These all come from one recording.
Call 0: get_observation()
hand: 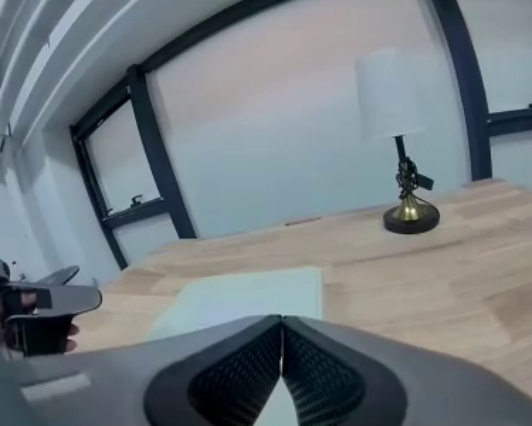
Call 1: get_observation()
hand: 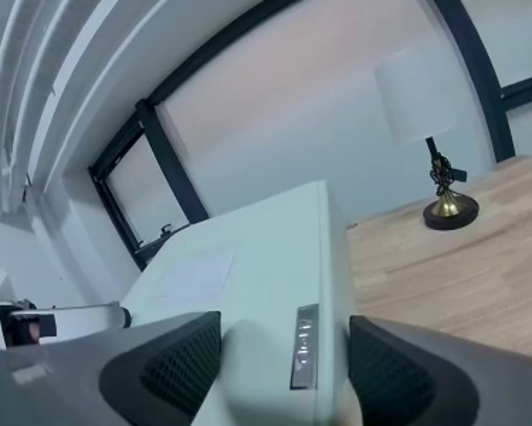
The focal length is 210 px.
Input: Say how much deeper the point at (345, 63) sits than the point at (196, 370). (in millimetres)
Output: 708 millimeters.
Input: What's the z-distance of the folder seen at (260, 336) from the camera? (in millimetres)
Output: 97 millimeters.
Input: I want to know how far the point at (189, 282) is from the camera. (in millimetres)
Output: 143 millimeters.
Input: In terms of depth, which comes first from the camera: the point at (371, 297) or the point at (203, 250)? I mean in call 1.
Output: The point at (203, 250).
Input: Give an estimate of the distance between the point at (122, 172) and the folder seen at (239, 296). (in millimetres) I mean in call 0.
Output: 1573 millimeters.
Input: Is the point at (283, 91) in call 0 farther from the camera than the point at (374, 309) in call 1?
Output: Yep.
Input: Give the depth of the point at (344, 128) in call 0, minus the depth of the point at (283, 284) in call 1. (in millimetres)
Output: 767 millimeters.
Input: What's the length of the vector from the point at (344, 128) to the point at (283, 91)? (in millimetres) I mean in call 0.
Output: 323 millimeters.
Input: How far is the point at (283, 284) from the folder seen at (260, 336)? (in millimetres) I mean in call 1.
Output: 29 millimeters.
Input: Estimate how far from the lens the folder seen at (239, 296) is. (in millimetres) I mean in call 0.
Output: 293 millimeters.
